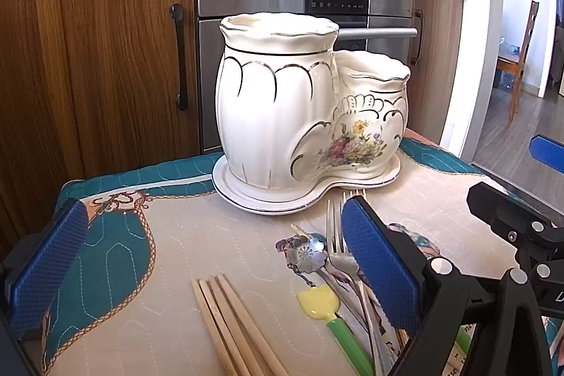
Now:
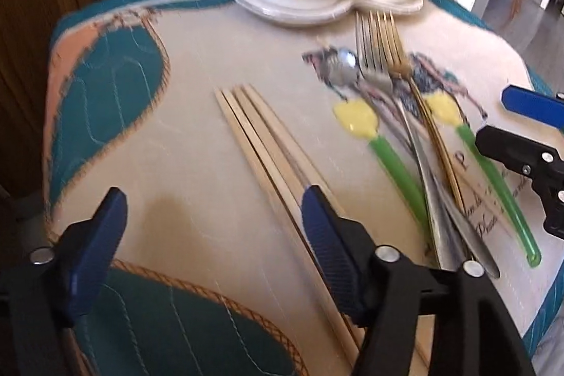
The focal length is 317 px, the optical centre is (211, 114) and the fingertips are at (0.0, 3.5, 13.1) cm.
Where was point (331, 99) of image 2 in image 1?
[297, 285]
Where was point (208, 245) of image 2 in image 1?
out of view
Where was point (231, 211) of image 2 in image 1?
out of view
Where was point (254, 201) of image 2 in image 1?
[215, 375]
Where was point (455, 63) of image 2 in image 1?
[430, 224]
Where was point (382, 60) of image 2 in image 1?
[349, 244]
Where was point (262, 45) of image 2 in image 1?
[239, 235]
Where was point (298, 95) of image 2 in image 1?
[266, 283]
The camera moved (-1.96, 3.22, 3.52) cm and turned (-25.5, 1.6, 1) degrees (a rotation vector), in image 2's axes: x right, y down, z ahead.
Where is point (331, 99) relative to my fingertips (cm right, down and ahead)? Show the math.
Same point in image 1: (297, 285)
Lens distortion: too large to triangulate
Depth ~ 18.1 cm
Right of the camera ~ 7.2 cm
Down from the camera ~ -0.9 cm
Offset = (right, down, depth) - fingertips = (7.2, -0.9, 18.1) - (0.0, 3.5, 13.1) = (7.2, -4.4, 5.0) cm
Between the fingers? no
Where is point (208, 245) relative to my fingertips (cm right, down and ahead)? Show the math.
Same point in image 1: out of view, so can't triangulate
Depth ~ 12.5 cm
Right of the camera ~ -0.1 cm
Down from the camera ~ 5.5 cm
Offset = (right, down, depth) - fingertips = (-0.1, 5.5, 12.5) - (0.0, 3.5, 13.1) = (-0.1, 2.0, -0.6) cm
Between the fingers? no
